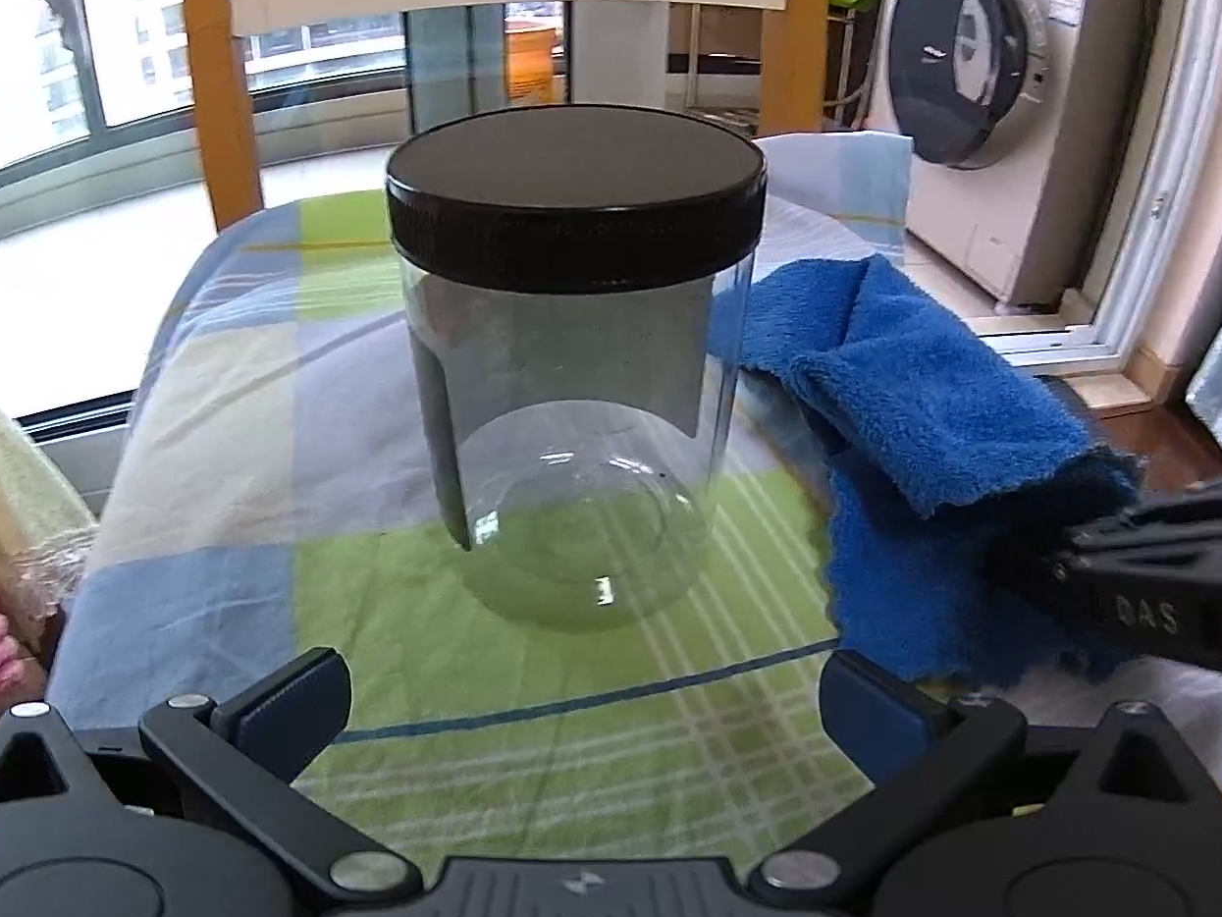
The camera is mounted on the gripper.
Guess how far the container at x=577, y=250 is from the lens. I'd say 13.0 centimetres.
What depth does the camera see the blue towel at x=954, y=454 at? About 21.5 centimetres.
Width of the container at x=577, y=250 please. Approximately 7.6 centimetres.
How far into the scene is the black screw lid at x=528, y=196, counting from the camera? 13.0 centimetres, roughly.
